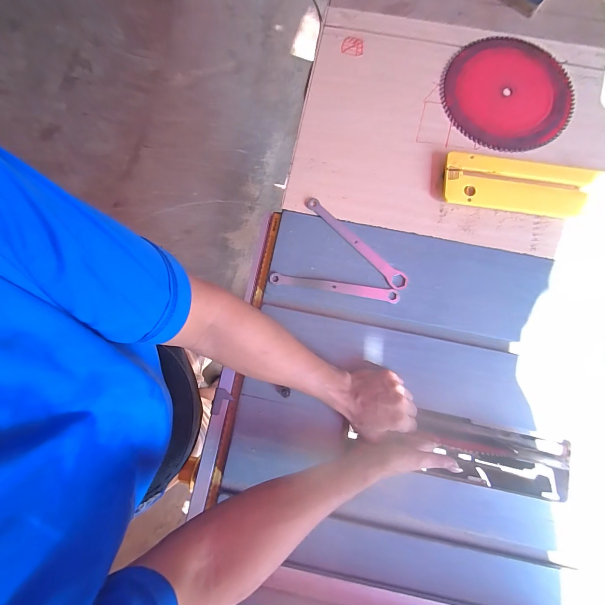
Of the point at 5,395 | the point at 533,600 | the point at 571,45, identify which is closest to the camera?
the point at 5,395

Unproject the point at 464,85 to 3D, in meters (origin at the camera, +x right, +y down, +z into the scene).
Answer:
(0.303, -0.407, 0.578)

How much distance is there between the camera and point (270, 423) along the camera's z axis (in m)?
0.485

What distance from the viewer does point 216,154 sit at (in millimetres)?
1416

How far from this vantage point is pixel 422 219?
0.540m

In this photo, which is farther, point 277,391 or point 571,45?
point 571,45

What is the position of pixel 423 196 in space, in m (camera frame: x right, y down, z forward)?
(0.215, -0.189, 0.548)

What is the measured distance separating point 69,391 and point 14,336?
0.069 m

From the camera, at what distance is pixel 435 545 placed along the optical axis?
465mm

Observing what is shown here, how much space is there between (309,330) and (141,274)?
0.312 meters

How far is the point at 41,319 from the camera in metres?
0.190

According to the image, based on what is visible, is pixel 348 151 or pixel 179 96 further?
pixel 179 96

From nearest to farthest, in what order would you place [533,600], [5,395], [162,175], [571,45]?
[5,395] → [533,600] → [571,45] → [162,175]

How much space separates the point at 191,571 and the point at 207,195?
1359mm

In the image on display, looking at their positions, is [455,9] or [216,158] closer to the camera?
[455,9]

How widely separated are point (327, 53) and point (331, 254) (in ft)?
1.341

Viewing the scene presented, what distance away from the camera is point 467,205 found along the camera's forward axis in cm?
53.8

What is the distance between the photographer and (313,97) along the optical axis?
57.5 cm

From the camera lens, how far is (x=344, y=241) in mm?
535

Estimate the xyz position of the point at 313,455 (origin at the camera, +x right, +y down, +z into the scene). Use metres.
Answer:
(0.017, 0.236, 0.476)

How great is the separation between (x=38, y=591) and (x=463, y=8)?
3.299 ft

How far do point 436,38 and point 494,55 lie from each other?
0.376ft

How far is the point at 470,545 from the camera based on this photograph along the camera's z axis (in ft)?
1.533
